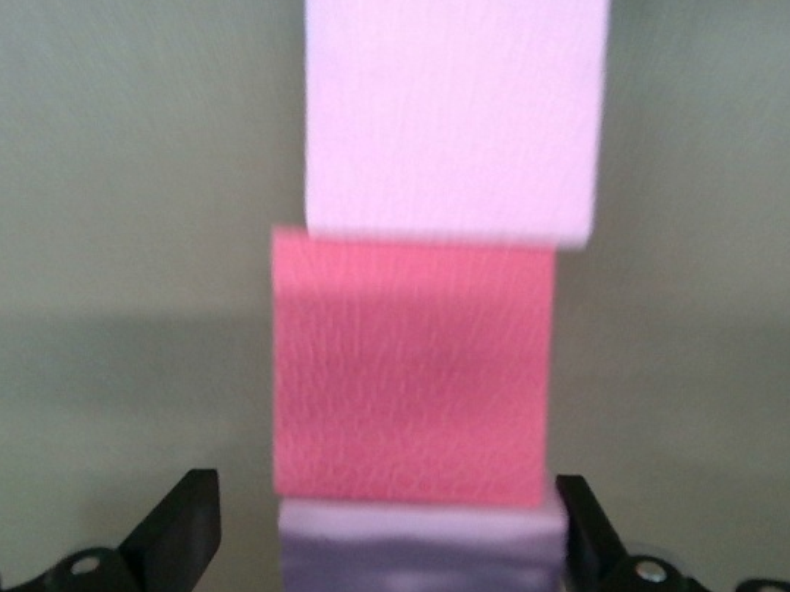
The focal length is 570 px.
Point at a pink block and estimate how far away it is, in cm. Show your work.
Location: (414, 346)
Edge pixels: (275, 362), (547, 374)
Apparent span = √((547 - 275)² + (374 - 362)²) = 272 px
Real span ≈ 6.0 cm
Distance = focal length · real span / apparent span = 570 · 6.0 / 272 = 12.6 cm
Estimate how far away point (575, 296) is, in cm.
18.2
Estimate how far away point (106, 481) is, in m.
0.20
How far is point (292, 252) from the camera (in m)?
0.12
